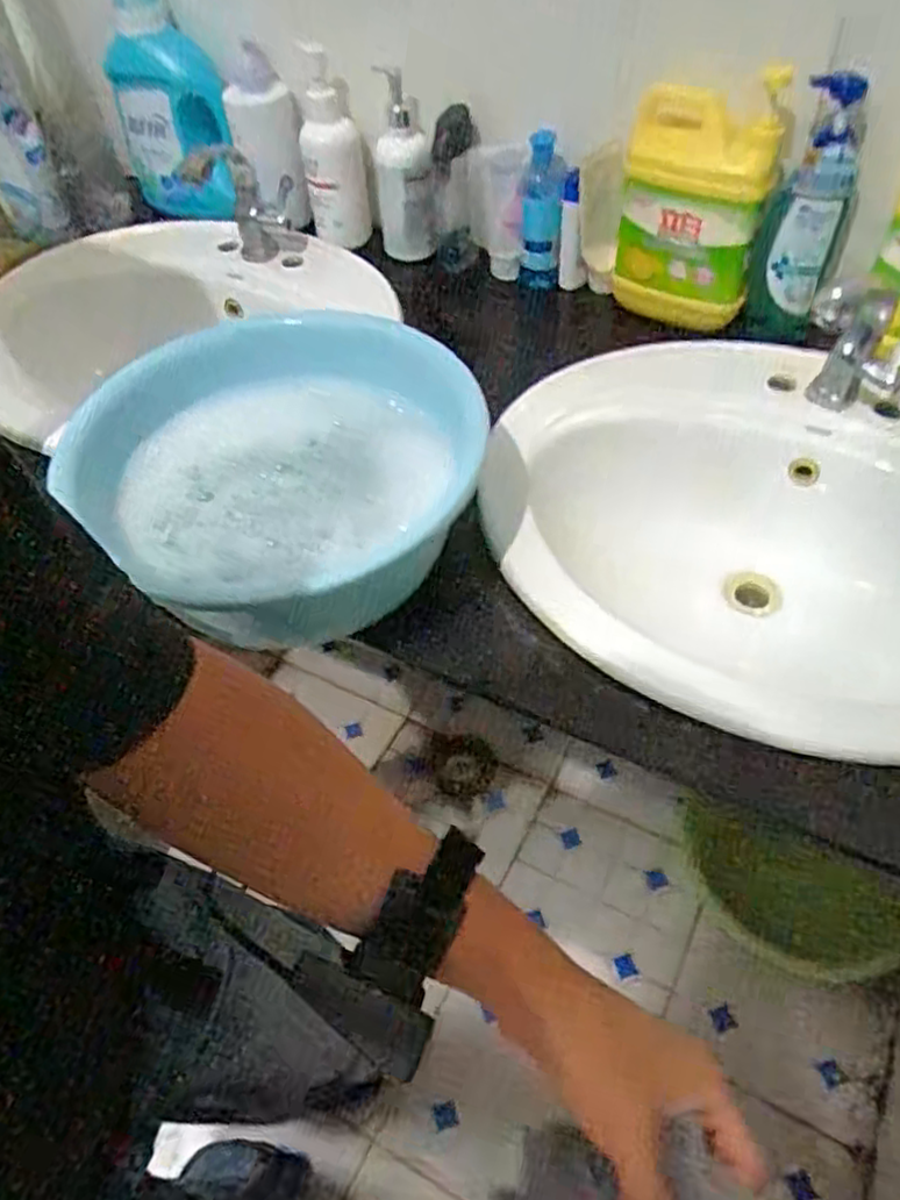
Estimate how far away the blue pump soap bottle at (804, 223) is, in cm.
75.1
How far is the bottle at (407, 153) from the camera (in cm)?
95.9
